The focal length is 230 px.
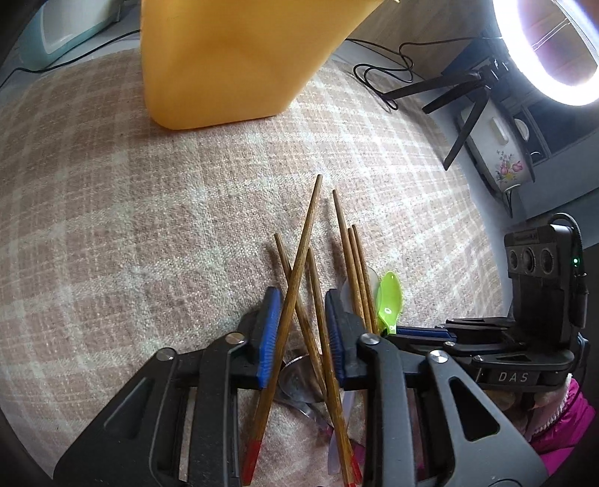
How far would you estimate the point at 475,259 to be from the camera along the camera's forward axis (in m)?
0.28

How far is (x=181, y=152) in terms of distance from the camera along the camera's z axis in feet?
0.43

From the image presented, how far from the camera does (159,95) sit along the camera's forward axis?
98 millimetres

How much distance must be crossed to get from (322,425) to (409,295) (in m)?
0.13

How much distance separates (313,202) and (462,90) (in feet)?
1.12

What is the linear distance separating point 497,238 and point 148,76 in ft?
2.04

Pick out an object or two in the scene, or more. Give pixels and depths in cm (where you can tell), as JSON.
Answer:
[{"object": "tripod", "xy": [477, 107], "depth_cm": 22.1}, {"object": "checked cloth", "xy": [150, 232], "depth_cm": 11.1}, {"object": "flowered appliance", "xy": [502, 157]}, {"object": "yellow bin", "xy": [232, 56], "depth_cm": 8.8}]

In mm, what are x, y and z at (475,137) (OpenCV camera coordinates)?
(431, -246, 407)

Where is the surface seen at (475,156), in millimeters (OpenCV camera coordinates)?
(439, -204, 430)

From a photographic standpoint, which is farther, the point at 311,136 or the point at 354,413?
the point at 311,136

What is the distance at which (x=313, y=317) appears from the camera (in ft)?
0.47

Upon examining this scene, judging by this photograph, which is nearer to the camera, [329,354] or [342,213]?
[329,354]

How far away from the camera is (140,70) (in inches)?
4.97

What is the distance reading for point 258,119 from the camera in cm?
16.6

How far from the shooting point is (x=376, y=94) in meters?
0.28

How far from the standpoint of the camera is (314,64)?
0.12 metres

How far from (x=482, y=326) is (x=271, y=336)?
17.7 cm

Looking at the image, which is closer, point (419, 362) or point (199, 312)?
point (419, 362)
